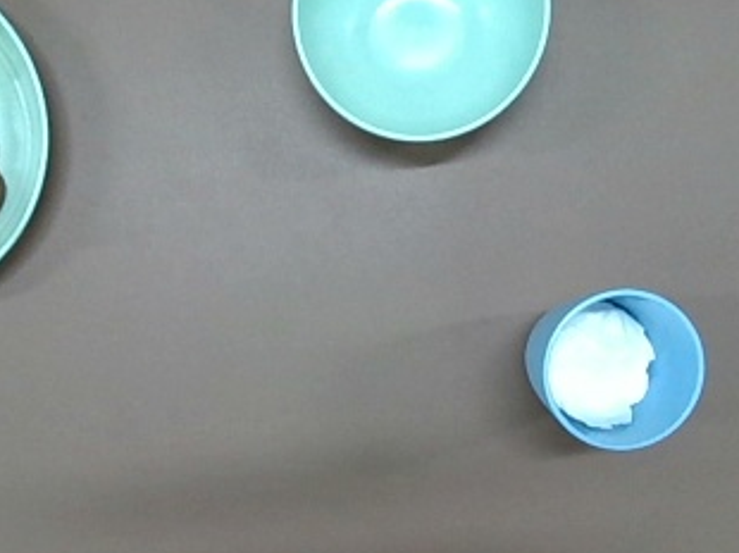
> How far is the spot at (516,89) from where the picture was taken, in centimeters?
50.3 centimeters
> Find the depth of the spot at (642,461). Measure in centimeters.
55.8 centimeters
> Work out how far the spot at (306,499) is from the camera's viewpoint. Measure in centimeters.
55.0 centimeters
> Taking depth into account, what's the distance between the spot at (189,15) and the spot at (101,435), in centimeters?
25.4 centimeters
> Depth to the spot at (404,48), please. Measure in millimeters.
546 millimeters
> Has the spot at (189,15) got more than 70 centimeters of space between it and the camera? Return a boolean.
false
